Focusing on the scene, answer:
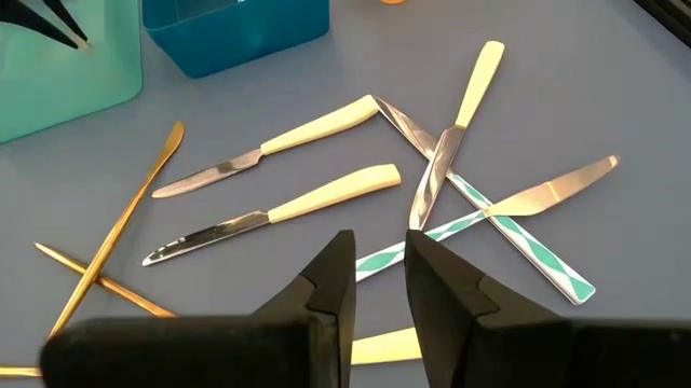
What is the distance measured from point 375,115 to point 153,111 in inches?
9.11

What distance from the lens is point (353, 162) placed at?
0.301 m

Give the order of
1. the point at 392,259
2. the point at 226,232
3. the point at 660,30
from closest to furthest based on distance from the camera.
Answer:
the point at 392,259
the point at 226,232
the point at 660,30

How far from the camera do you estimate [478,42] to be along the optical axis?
0.352m

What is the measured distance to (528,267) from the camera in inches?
9.49

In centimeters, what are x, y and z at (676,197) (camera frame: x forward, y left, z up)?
(25.1, -23.8, -0.2)

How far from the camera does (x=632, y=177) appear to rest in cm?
26.3

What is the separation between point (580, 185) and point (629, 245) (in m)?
0.050

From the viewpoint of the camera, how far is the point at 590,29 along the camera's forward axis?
1.121ft

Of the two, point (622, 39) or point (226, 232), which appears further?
point (622, 39)

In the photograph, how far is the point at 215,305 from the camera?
25.7 centimetres

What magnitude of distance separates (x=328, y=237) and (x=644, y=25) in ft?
1.194

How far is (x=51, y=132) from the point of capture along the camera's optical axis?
0.370m

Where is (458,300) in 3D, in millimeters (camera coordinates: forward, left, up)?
(66, -21, -20)

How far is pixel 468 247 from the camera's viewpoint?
0.253 m

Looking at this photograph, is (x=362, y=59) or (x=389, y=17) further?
(x=389, y=17)

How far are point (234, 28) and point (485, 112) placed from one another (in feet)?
0.821

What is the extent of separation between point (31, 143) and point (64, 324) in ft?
0.716

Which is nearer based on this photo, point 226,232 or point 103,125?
point 226,232

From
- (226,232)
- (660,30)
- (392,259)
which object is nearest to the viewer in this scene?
(392,259)

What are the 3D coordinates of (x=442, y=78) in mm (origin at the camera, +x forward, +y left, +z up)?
(335, -92, 111)

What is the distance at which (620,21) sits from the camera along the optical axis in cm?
34.2

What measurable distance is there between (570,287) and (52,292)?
0.385 meters
